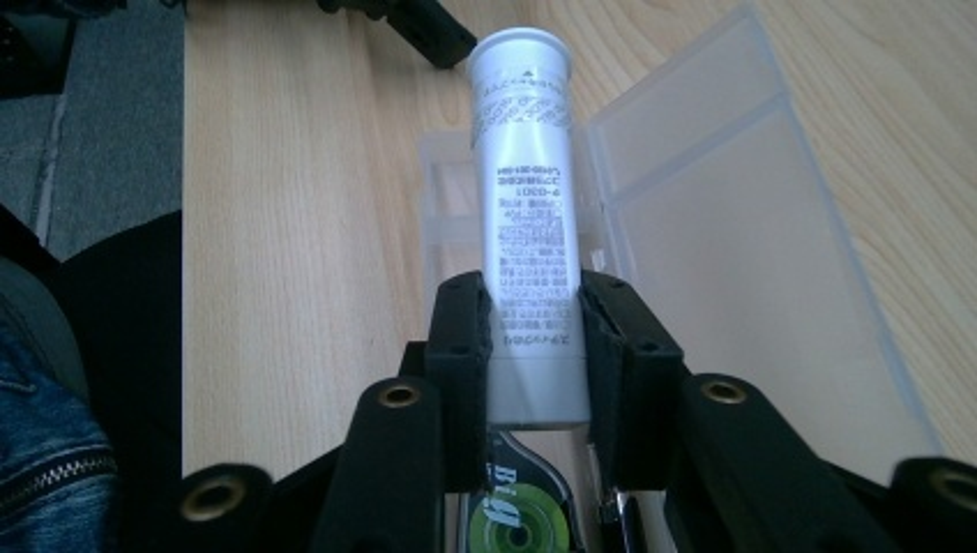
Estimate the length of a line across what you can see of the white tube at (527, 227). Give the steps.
Real size ≈ 1.9 cm
Edge pixels: (482, 230), (574, 225)
Apparent size = sqrt((574 - 482)^2 + (230 - 225)^2) = 92 px
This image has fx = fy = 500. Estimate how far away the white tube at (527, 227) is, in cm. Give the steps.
Distance = focal length * real size / apparent size = 500 * 1.9 / 92 = 10.3 cm
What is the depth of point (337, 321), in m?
0.197
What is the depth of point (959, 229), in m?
0.214
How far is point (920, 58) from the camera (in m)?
0.254
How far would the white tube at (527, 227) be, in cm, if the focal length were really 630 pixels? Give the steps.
Distance = focal length * real size / apparent size = 630 * 1.9 / 92 = 13.0 cm
